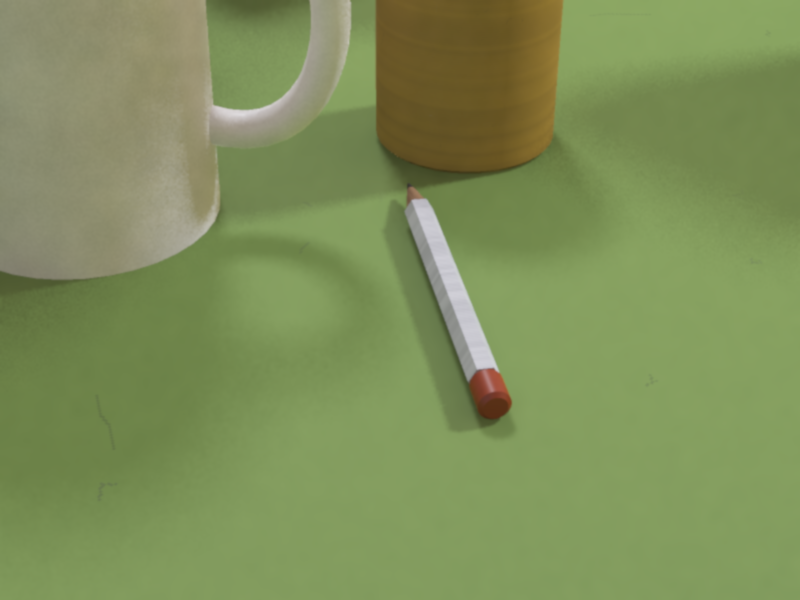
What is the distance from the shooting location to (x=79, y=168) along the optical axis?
13.03 inches

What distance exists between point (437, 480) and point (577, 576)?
0.124 ft

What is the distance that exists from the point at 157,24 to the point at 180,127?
2.9cm

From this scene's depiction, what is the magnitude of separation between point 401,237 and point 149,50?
8.4cm

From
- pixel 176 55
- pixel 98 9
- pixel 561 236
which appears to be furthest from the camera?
pixel 561 236

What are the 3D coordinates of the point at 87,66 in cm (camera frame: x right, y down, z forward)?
(-7.2, -5.4, 31.8)

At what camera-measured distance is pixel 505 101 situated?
383 mm

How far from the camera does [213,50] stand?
465 mm

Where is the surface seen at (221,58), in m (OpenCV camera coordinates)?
(-0.060, -0.081, 0.460)

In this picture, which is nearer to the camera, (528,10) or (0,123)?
(0,123)

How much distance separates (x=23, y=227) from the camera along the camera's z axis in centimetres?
34.0

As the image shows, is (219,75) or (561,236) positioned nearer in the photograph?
(561,236)

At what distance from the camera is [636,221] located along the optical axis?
373 millimetres

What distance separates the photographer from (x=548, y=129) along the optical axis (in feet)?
1.320

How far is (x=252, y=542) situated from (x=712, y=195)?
18.1 cm

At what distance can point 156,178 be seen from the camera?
343 millimetres

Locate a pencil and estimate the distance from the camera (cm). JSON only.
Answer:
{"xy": [457, 310], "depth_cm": 32.5}

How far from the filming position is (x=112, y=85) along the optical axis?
0.323 m
